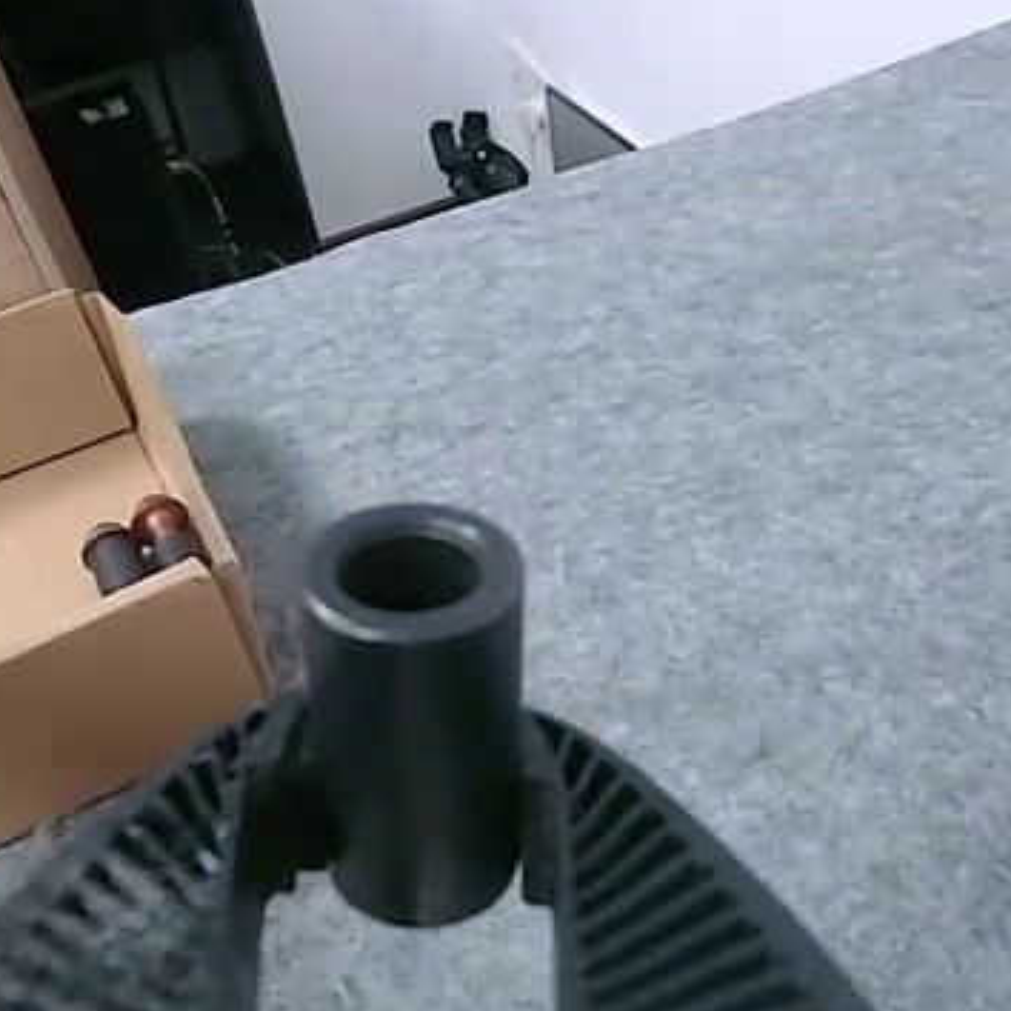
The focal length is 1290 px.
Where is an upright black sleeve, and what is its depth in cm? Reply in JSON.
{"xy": [412, 701], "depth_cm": 11.4}
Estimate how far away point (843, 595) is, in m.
0.393
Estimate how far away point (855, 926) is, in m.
0.315
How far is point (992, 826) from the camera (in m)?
0.329
